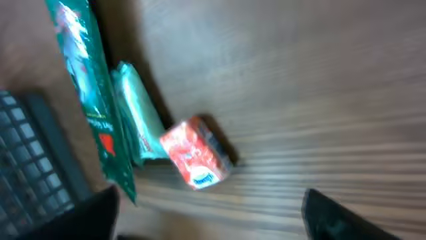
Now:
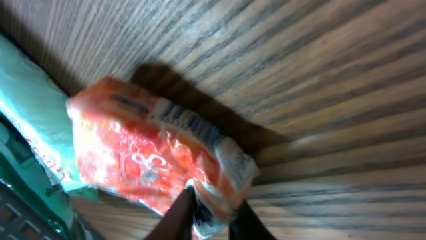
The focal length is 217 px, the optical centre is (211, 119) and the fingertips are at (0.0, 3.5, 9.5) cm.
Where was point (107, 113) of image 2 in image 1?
[194, 130]
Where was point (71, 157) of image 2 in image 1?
[156, 143]
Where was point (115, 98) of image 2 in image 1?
[199, 126]
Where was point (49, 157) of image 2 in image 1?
[145, 140]
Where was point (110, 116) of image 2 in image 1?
[194, 131]
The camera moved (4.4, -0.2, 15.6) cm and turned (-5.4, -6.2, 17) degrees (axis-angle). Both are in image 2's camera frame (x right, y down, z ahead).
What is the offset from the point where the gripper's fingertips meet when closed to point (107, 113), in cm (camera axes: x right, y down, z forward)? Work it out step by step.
Same point in image 1: (194, 130)
Lens distortion: small
With the camera's turn undone = (194, 130) rotated by (5.4, 6.2, -17) degrees = (218, 111)
Disparity in x = 218 - 107 = 111 px
Pixels from centre = 218 - 211 = 7 px
Depth = (focal length * move right - pixels from centre * move ahead) / disparity = (217 * 4.4 - 7 * 15.6) / 111 = (954.8 - 109.2) / 111 = 845.6 / 111 = 7.6 cm
Right of the camera = (x - centre x) * depth / focal length = (107 - 211) * 7.6 / 217 = -3.6 cm
Down from the camera = (y - centre y) * depth / focal length = (113 - 119) * 7.6 / 217 = -0.2 cm
From the fingertips = (right, down, depth) - fingertips = (-3.6, -0.2, 7.6) - (0.0, 3.5, 9.5) = (-3.6, -3.7, -1.9) cm
Between the fingers? no
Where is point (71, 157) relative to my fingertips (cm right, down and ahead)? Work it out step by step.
Same point in image 1: (156, 143)
Lens distortion: small
With the camera's turn undone = (156, 143) rotated by (5.4, 6.2, -17) degrees = (187, 134)
Disparity in x = 187 - 71 = 116 px
Pixels from centre = 187 - 211 = -24 px
Depth = (focal length * move right - pixels from centre * move ahead) / disparity = (217 * 4.4 - (-24) * 15.6) / 116 = (954.8 - (-374.4)) / 116 = 1329.2 / 116 = 11.5 cm
Right of the camera = (x - centre x) * depth / focal length = (71 - 211) * 11.5 / 217 = -7.4 cm
Down from the camera = (y - centre y) * depth / focal length = (157 - 119) * 11.5 / 217 = 2.0 cm
From the fingertips = (right, down, depth) - fingertips = (-7.4, 2.0, 11.5) - (0.0, 3.5, 9.5) = (-7.4, -1.5, 2.0) cm
Between the fingers? no
